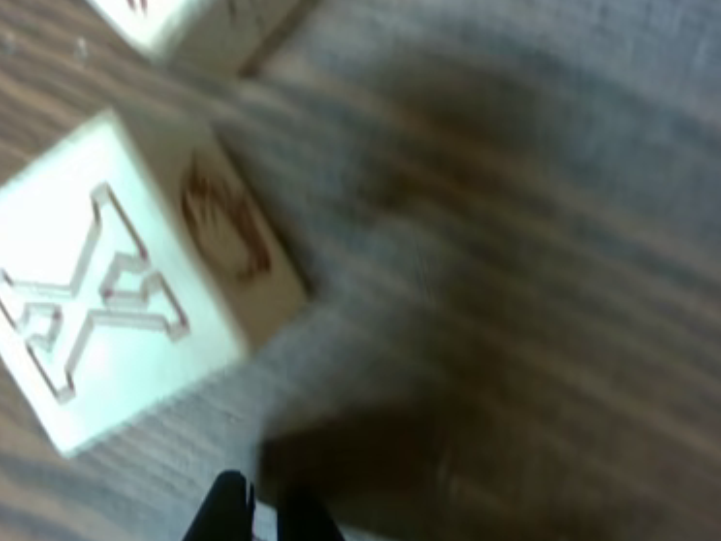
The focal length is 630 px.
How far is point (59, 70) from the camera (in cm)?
10.0
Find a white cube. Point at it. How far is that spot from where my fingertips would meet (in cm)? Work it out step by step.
Where the fingertips would meet: pixel (279, 507), depth ≈ 9.5 cm
White cube: pixel (117, 258), depth ≈ 6.9 cm
Ahead = object depth − fingertip depth = 6.9 − 9.5 = -2.6 cm
Right of the fingertips ≈ -1.8 cm
Down from the fingertips ≈ -3.7 cm
Total distance = √(ahead² + right² + down²) = √((-2.6)² + (-1.8)² + (-3.7)²) = 4.9 cm
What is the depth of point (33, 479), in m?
0.115
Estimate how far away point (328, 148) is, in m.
0.091
